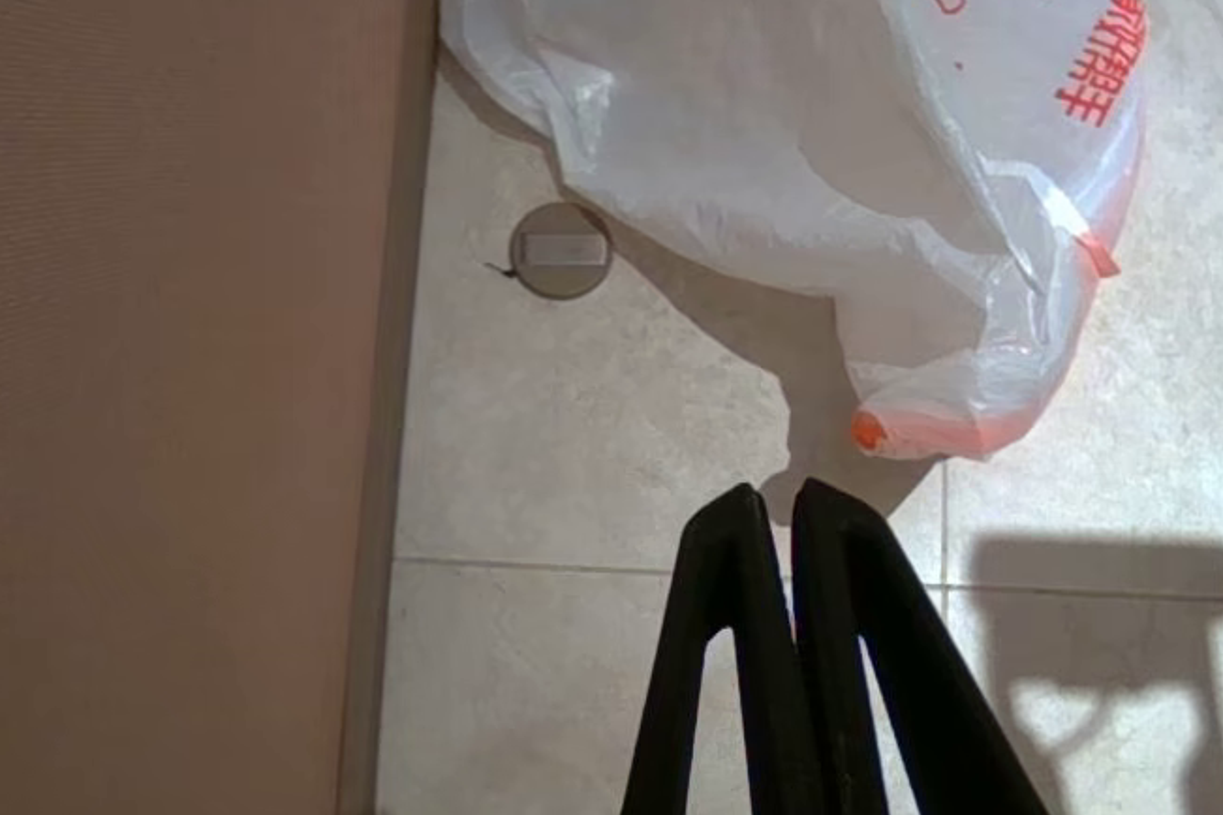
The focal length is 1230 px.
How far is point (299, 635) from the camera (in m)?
0.533
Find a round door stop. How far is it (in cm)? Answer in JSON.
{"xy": [558, 237], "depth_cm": 71.4}
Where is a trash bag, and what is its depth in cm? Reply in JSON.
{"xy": [816, 72], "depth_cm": 56.2}
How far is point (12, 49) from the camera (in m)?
0.305
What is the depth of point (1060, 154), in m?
0.615
